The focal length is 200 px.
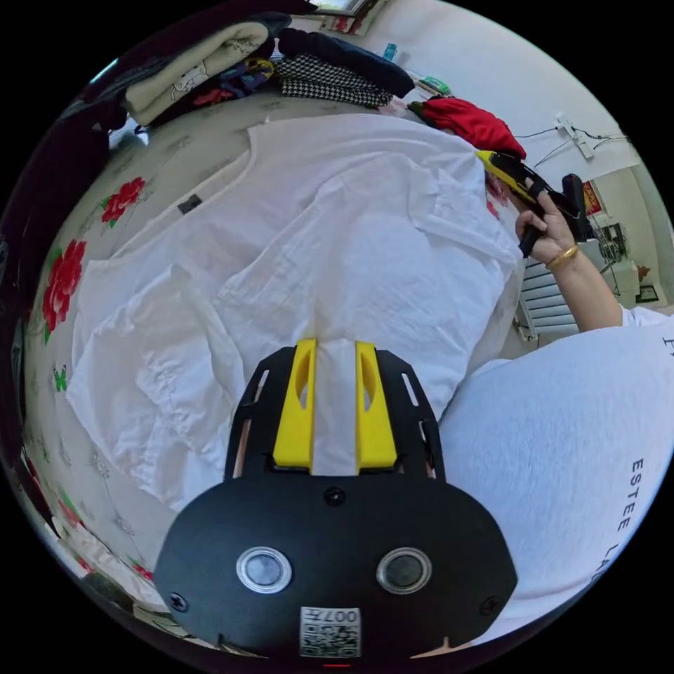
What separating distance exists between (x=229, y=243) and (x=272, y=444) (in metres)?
0.212

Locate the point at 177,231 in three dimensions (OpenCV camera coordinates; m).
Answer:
(-0.194, -0.134, 0.165)

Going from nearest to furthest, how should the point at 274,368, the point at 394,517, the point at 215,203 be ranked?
the point at 394,517
the point at 274,368
the point at 215,203

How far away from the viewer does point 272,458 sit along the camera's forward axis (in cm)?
6.3

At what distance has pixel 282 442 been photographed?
0.065 meters

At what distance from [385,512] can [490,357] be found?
353 millimetres

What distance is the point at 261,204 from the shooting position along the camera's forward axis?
0.619 feet

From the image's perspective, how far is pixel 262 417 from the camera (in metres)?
0.073

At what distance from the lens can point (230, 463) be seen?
0.187 ft

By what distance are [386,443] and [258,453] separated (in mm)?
47

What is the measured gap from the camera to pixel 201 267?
0.574 feet

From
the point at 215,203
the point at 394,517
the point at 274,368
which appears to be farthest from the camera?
the point at 215,203

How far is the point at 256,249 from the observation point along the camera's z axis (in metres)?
0.189

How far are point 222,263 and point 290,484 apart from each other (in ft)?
0.717

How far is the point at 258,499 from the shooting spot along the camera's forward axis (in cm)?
4.3

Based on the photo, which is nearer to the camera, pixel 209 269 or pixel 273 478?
pixel 273 478

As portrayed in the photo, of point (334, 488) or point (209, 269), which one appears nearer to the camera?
point (334, 488)

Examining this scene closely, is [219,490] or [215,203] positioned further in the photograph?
[215,203]

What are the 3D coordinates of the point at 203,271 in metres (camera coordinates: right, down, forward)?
(-0.147, -0.078, 0.176)

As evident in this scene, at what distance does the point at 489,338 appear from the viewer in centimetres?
29.1

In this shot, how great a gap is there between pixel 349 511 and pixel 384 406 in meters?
0.046

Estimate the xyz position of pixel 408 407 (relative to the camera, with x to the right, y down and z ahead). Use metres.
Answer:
(0.030, 0.028, 0.080)

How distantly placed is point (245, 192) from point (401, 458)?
290 millimetres
